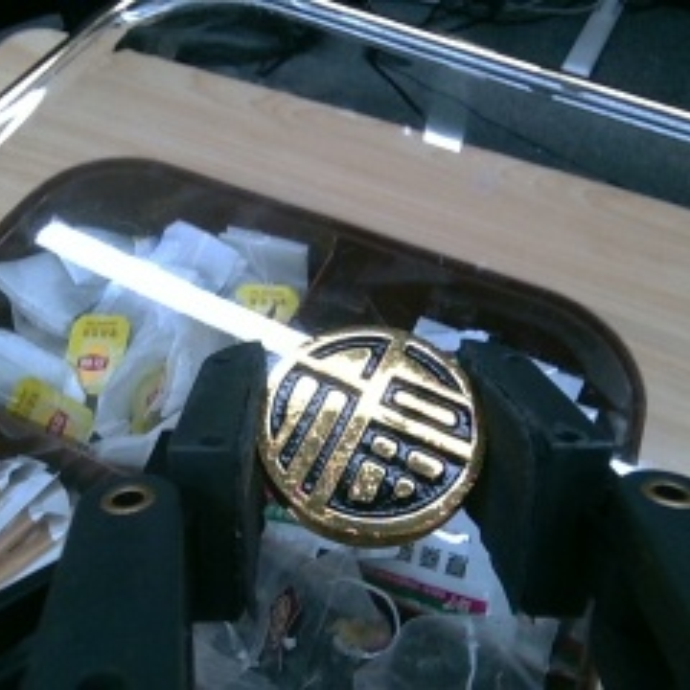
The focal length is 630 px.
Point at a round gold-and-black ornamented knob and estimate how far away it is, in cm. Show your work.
Pixel: (372, 444)
Endpoints: (372, 329), (372, 544)
Apparent span = 544 - 329 = 215 px
Actual span ~ 3.2 cm
Depth = focal length * actual span / apparent span = 630 * 3.2 / 215 = 9.4 cm
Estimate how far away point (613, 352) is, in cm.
22.1
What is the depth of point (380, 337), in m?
0.097
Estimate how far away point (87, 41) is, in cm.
43.6
